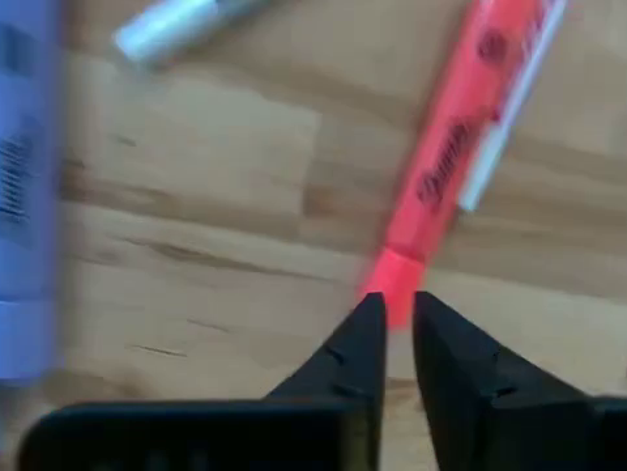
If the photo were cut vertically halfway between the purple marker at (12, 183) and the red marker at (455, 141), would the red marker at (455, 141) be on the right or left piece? right
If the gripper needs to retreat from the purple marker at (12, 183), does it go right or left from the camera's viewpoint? right
